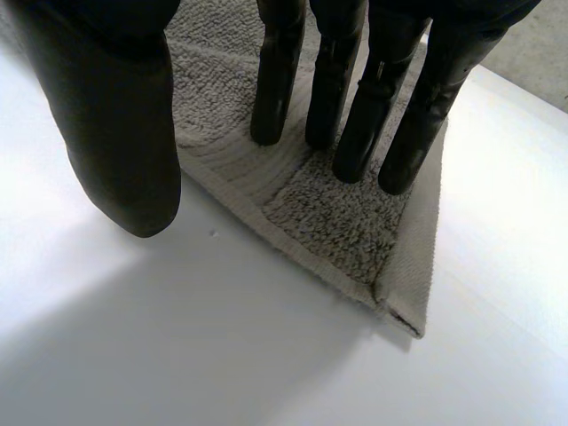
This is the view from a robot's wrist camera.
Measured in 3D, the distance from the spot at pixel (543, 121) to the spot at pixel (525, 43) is 15.1 centimetres.
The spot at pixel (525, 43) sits 51.8 centimetres from the camera.
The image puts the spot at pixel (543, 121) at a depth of 45.1 centimetres.
